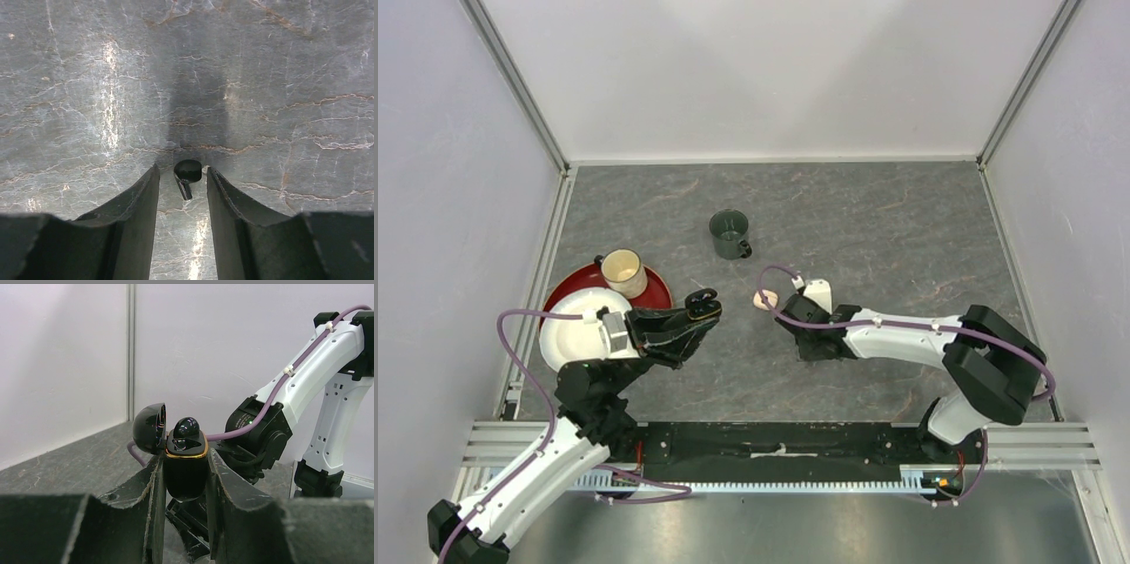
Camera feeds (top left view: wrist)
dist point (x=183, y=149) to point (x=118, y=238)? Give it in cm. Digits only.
9.3
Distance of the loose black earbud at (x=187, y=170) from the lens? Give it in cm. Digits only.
14.0
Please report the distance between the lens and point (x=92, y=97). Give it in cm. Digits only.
13.5
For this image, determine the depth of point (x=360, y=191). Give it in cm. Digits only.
15.8
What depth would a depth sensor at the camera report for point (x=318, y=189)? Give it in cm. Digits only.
15.7
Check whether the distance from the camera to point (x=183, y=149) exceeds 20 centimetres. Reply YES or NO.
NO
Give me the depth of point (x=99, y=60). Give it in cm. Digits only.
12.7
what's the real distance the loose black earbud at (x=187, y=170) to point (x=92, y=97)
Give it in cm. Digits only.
7.2
